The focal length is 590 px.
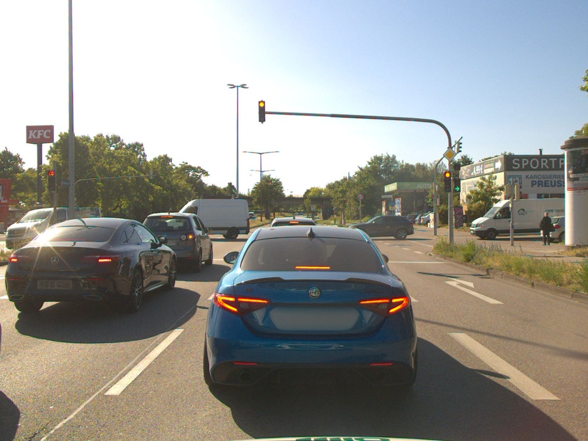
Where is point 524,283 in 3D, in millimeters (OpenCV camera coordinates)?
(5636, 1463, 14372)

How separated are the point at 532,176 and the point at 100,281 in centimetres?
5298

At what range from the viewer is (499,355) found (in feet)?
21.8

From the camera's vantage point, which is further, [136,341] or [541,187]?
[541,187]

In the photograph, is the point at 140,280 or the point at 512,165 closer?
the point at 140,280

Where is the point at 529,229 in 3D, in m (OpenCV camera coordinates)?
(15.39, 0.58, 38.34)

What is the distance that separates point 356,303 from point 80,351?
3.75 m

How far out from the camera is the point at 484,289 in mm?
13221

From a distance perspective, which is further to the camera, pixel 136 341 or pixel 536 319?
pixel 536 319

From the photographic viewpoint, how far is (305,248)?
494 cm

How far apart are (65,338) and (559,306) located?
8278 millimetres

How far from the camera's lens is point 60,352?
6.65 metres

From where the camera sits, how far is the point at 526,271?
1511 cm

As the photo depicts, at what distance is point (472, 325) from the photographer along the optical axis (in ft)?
28.2

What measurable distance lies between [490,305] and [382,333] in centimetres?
677

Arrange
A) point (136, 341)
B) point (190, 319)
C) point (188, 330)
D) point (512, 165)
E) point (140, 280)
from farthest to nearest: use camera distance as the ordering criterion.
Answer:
1. point (512, 165)
2. point (140, 280)
3. point (190, 319)
4. point (188, 330)
5. point (136, 341)

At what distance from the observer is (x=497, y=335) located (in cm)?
783

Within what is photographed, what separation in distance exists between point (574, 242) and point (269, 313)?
68.6 feet

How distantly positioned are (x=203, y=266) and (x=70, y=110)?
12826 millimetres

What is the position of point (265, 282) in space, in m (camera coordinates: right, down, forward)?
(-0.21, 0.46, 4.58)

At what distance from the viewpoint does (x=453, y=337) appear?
7.74 meters

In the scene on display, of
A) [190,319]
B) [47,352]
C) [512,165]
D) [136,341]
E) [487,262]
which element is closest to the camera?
[47,352]

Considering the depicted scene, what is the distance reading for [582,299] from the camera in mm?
11399
